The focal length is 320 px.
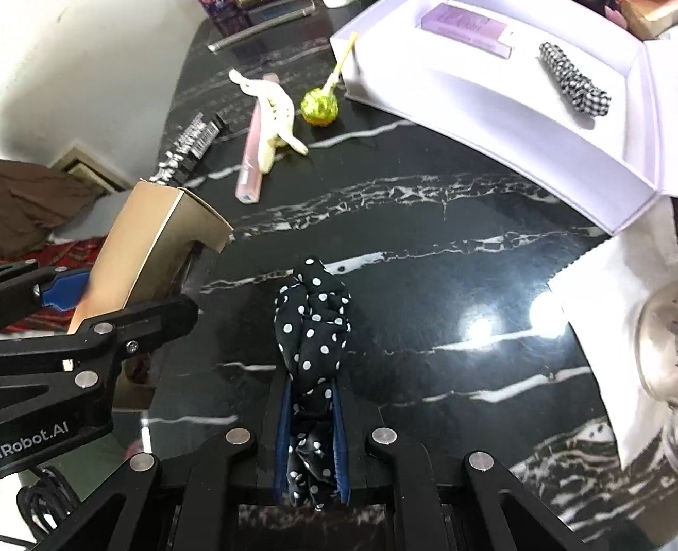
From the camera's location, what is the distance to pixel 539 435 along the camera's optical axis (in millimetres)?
131

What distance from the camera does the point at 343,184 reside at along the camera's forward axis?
0.201 m

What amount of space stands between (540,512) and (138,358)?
0.144 metres

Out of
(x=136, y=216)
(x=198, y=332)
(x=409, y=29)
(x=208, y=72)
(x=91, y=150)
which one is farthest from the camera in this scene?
(x=91, y=150)

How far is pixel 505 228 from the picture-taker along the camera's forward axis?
0.555 feet

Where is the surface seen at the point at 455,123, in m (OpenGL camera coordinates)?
(0.077, 0.098, -0.180)

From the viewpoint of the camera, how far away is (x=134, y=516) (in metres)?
0.039

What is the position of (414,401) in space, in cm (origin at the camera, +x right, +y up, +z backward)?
(4.1, -6.5, -15.4)

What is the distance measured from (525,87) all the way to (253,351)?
0.284 m

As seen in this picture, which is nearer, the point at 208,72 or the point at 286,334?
the point at 286,334

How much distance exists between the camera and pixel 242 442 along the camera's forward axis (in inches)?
2.69

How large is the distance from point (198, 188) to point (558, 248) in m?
0.261

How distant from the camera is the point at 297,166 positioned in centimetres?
21.4

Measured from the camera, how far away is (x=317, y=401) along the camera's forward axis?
0.101 metres

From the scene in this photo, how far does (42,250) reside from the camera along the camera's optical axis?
0.496 m

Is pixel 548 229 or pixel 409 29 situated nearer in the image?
pixel 548 229

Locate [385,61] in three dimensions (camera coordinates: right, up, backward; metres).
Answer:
(0.032, 0.133, -0.164)

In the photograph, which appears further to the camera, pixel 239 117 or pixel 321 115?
pixel 239 117

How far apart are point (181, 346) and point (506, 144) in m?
0.249

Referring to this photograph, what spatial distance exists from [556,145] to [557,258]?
0.065m

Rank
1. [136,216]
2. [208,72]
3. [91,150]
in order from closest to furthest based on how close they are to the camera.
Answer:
[136,216] → [208,72] → [91,150]

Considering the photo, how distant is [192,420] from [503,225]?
23.1cm

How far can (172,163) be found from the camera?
8.74 inches
